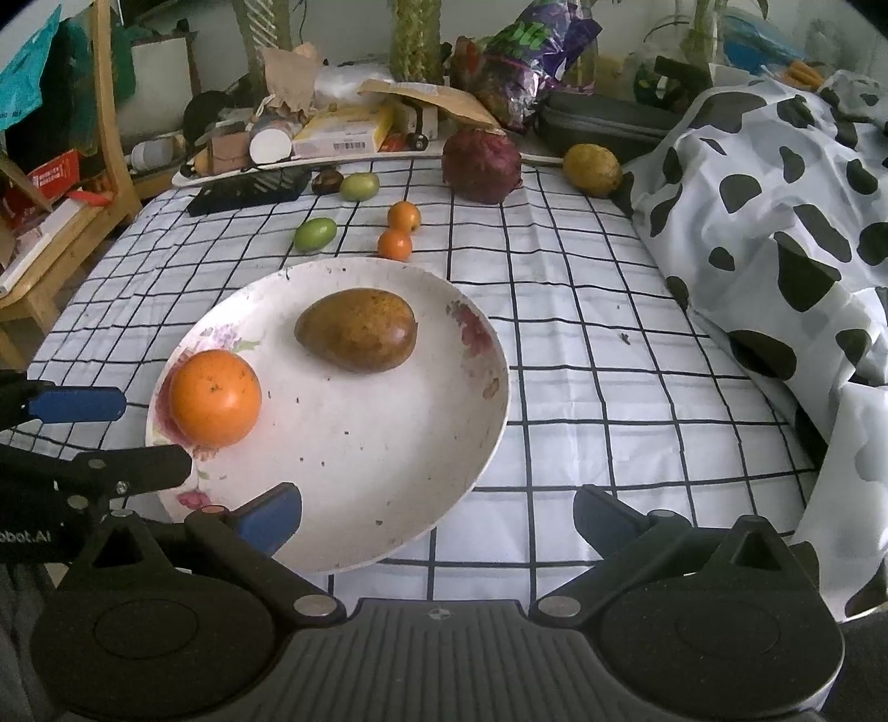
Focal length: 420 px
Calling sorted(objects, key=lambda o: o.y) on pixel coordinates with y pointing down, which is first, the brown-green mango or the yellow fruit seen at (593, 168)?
the yellow fruit
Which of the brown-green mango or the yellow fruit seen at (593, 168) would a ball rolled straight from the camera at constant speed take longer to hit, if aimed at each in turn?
the yellow fruit
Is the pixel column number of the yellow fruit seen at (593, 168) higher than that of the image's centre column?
yes
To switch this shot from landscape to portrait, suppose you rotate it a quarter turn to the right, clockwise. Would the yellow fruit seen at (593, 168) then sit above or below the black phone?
below
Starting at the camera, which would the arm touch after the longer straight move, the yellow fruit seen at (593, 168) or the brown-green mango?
the yellow fruit
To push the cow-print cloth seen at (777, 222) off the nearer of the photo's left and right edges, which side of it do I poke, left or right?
left
